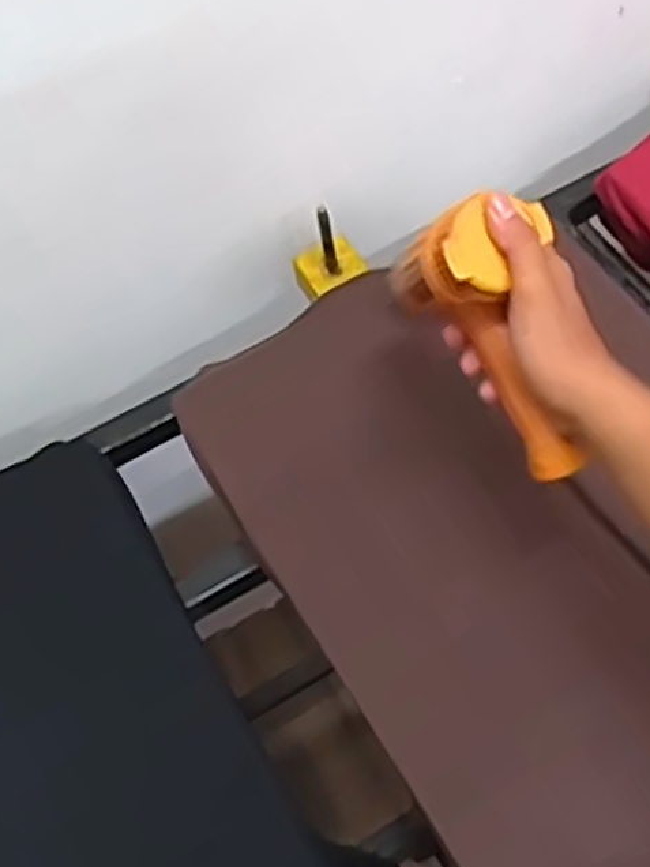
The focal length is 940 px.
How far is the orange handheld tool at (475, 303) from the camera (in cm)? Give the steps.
Edge pixels: (415, 239), (584, 467)
Real size across the line of sight ≈ 18.3 cm
Size in the image = √((584 − 415)² + (467 − 239)²) = 284 px
Depth = focal length × real size ÷ size in the image = 940 × 18.3 ÷ 284 = 60.6 cm
